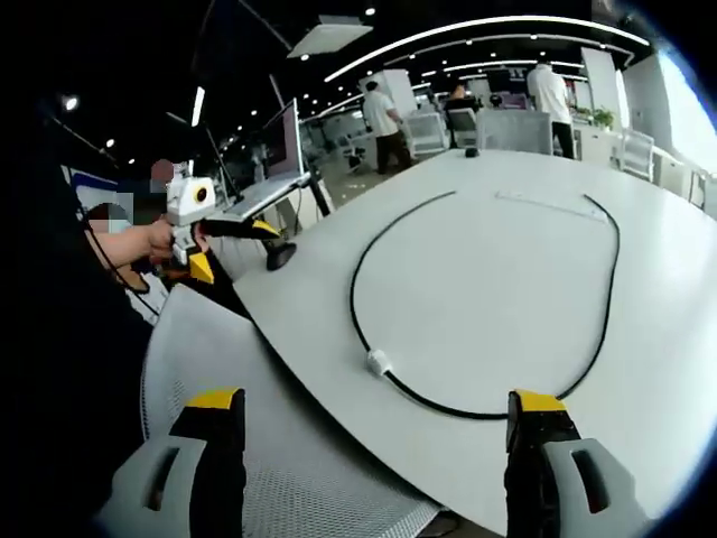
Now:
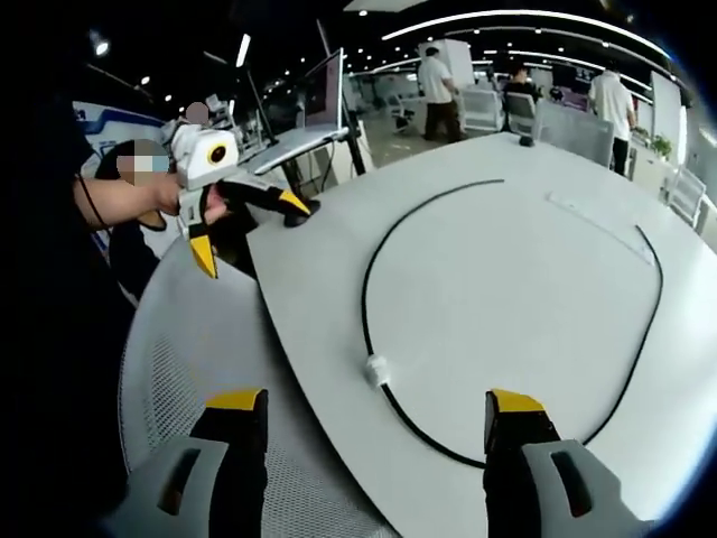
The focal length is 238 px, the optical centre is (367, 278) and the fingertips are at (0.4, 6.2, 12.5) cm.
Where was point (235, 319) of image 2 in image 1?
[239, 352]
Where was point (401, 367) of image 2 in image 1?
[401, 356]
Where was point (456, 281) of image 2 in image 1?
[430, 279]
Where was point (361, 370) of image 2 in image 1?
[364, 365]
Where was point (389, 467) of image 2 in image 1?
[410, 441]
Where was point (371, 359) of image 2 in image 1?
[370, 353]
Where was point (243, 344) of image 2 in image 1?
[251, 371]
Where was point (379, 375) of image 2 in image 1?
[381, 364]
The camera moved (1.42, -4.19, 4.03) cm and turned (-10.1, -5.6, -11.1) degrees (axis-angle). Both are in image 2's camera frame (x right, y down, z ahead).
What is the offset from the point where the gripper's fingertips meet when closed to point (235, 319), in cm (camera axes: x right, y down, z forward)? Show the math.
Match in image 1: (239, 352)
Lens distortion: large, but it has little effect on this depth
Corrected for the turn = (239, 352) rotated by (10.1, 5.6, 11.1) degrees = (264, 284)
Disparity in y = 284 − 319 = -35 px
Pixels from centre = 284 − 278 = 6 px
Depth = (focal length × move down − pixels from centre × move ahead) / disparity = (238 × (-4.19) − 6 × 4.03) / (-35) = (-997.22 − 24.18) / (-35) = -1021.4 / (-35) = 29.2 cm
Right of the camera ≈ -18.5 cm
Down from the camera ≈ 5.7 cm
From the fingertips = (right, down, depth) − fingertips = (-18.5, 5.7, 29.2) − (0.4, 6.2, 12.5) = (-18.9, -0.5, 16.7) cm
Is that point where the fingertips would close? no
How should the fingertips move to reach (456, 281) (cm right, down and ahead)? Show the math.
Match in image 1: (430, 279)
Lens distortion: small
Corrected for the turn = (430, 279) rotated by (10.1, 5.6, 11.1) degrees = (459, 251)
Disparity in y = 251 − 281 = -30 px
Pixels from centre = 251 − 278 = -27 px
Depth = (focal length × move down − pixels from centre × move ahead) / disparity = (238 × (-4.19) − (-27) × 4.03) / (-30) = (-997.22 − (-108.81)) / (-30) = -888.41 / (-30) = 29.6 cm
Right of the camera ≈ 11.6 cm
Down from the camera ≈ 0.4 cm
From the fingertips = (right, down, depth) − fingertips = (11.6, 0.4, 29.6) − (0.4, 6.2, 12.5) = (11.2, -5.8, 17.1) cm
Is that point where the fingertips would close? no
